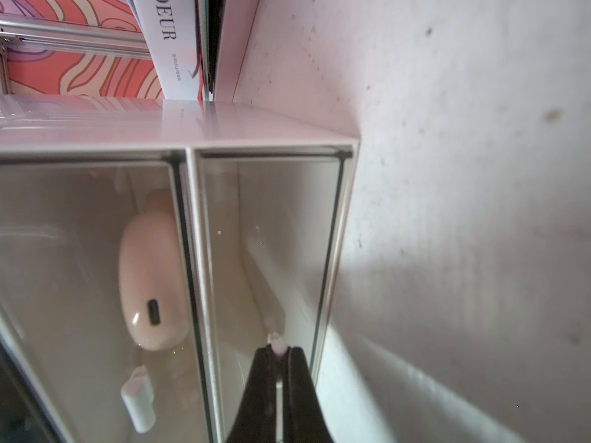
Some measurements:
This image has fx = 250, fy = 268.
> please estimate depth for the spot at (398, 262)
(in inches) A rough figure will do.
3 inches.
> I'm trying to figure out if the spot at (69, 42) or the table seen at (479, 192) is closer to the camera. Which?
The table seen at (479, 192).
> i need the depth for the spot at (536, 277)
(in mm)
43 millimeters.
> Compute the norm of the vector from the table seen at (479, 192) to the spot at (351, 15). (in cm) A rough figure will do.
6 centimeters.
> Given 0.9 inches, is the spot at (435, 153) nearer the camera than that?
No.
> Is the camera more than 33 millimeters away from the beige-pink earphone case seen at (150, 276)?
Yes.
